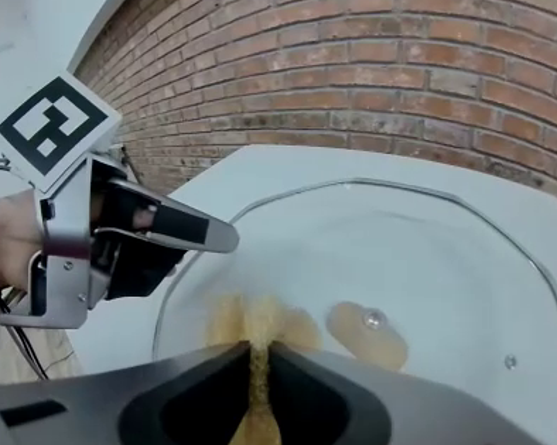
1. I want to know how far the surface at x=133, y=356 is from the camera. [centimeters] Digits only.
16.5
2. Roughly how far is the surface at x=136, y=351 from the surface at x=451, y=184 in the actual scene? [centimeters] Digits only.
53.7
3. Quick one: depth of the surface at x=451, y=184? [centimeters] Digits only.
34.0
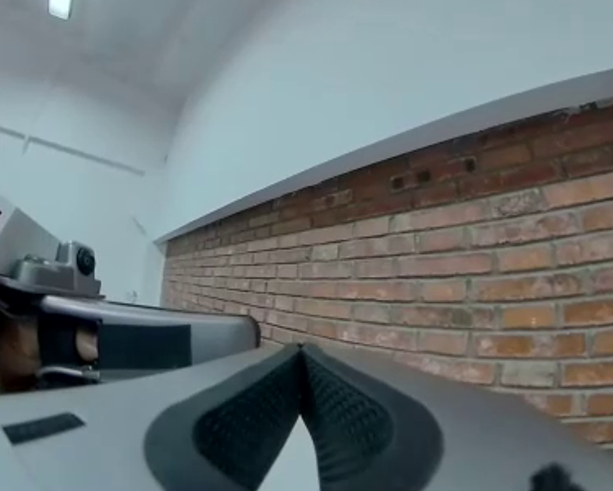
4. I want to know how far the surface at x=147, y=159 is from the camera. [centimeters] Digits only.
228.6
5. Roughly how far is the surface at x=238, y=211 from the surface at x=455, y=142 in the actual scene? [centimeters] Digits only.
96.5
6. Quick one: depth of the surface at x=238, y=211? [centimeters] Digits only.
118.2
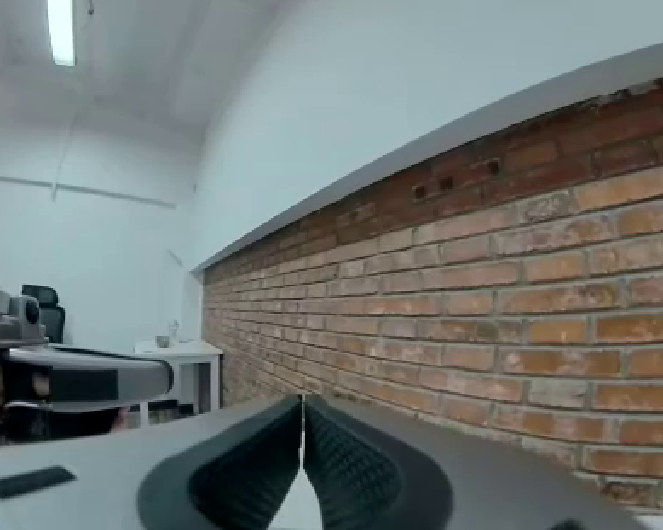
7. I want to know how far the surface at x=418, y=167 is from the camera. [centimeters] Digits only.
68.3
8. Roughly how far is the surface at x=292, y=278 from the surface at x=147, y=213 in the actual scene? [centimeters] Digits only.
211.9
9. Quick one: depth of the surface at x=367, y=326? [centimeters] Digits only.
75.9
